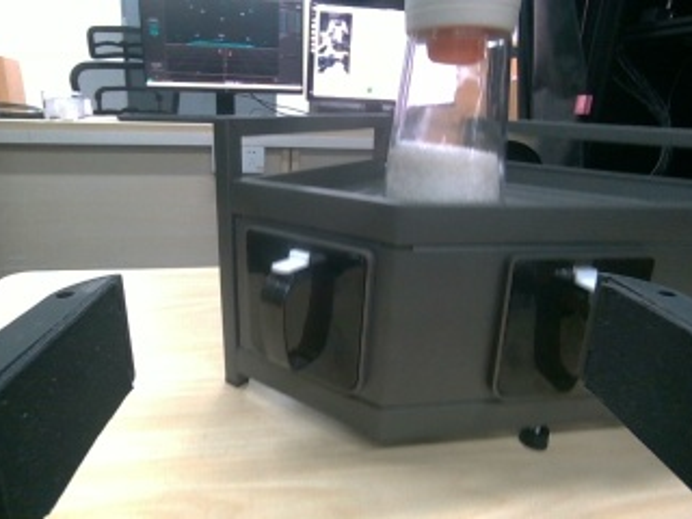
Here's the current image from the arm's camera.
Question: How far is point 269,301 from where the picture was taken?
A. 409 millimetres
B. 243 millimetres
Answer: B

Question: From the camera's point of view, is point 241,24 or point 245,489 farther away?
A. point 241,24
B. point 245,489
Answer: A

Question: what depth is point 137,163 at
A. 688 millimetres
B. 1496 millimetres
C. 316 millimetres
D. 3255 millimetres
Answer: B

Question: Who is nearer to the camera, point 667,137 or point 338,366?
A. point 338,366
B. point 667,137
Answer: A

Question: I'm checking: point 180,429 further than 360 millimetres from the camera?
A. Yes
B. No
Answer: B

